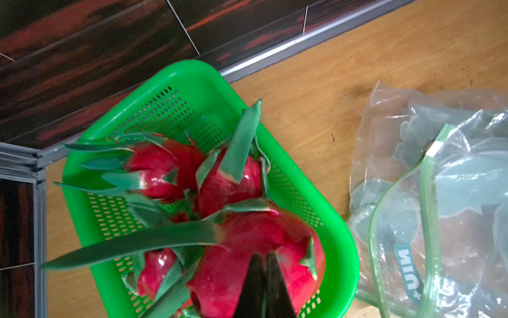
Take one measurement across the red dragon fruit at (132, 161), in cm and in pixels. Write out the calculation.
Physical size ≈ 7.7 cm
Edge pixels: (124, 190), (141, 132)
Apparent size = √((141 - 124)² + (190 - 132)²) = 60 px
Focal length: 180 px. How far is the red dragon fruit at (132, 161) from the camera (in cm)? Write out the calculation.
Depth = focal length × physical size / apparent size = 180 × 7.7 / 60 = 23.1 cm
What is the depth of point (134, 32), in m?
0.254
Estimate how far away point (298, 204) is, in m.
0.237
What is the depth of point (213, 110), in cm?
30.6
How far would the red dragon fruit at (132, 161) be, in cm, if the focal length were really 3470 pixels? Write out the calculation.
Depth = focal length × physical size / apparent size = 3470 × 7.7 / 60 = 445.3 cm
